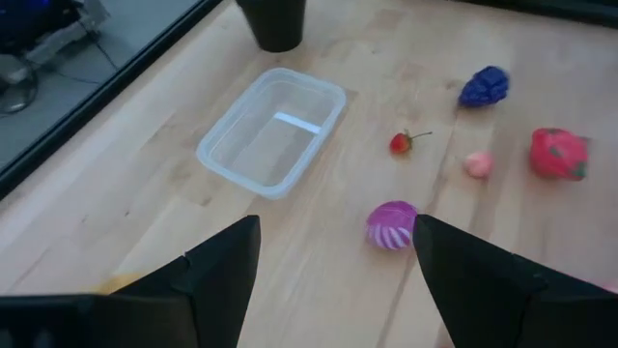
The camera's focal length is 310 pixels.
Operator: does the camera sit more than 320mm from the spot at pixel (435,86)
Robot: Yes.
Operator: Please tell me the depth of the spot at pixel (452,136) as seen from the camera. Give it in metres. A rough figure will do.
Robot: 0.40
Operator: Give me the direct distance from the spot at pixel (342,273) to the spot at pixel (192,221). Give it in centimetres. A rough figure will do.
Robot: 18
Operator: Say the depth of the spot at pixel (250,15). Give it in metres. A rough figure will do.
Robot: 0.47
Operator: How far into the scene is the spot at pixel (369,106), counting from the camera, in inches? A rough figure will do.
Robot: 17
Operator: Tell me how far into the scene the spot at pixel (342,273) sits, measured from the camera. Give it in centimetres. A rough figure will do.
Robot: 32
